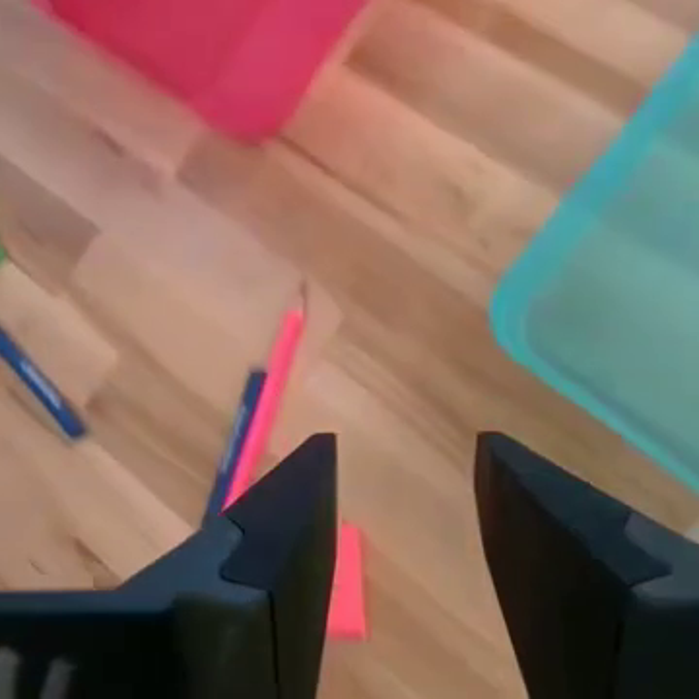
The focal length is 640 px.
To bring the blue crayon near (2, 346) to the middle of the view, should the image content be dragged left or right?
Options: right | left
right
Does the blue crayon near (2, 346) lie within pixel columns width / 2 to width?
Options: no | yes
no
